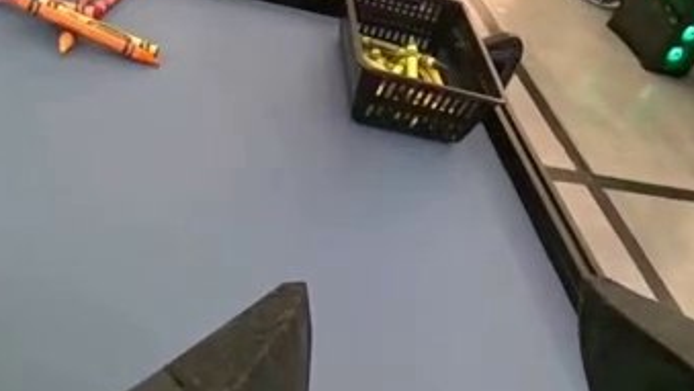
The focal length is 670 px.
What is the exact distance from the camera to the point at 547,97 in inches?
100.36

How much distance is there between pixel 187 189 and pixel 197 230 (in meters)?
0.031

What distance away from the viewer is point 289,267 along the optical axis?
0.358 metres

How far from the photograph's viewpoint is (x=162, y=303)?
1.039ft

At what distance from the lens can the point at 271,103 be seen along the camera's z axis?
1.529 ft

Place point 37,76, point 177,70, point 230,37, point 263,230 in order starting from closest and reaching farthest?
point 263,230 → point 37,76 → point 177,70 → point 230,37

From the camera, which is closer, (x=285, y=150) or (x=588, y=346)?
(x=588, y=346)

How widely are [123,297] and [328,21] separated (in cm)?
35.3

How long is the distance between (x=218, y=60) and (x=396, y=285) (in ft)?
0.728

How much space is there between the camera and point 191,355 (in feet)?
0.258

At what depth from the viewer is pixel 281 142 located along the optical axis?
0.437m

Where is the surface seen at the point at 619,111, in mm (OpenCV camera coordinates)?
(1119, -345, 2678)

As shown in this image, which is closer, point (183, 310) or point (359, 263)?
point (183, 310)

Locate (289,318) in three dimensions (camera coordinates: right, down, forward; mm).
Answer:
(-8, 16, 89)

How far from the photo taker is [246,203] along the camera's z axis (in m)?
0.384

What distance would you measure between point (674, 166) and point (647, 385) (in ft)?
8.802

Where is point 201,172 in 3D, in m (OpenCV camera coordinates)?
(-0.084, -0.013, 0.391)

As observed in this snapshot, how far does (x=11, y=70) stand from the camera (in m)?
0.405

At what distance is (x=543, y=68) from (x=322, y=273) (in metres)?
2.589

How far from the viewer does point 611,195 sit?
7.043ft

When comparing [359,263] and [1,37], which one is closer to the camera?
[359,263]

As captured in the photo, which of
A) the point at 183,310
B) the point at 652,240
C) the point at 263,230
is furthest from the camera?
the point at 652,240

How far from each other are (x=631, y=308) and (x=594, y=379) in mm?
14
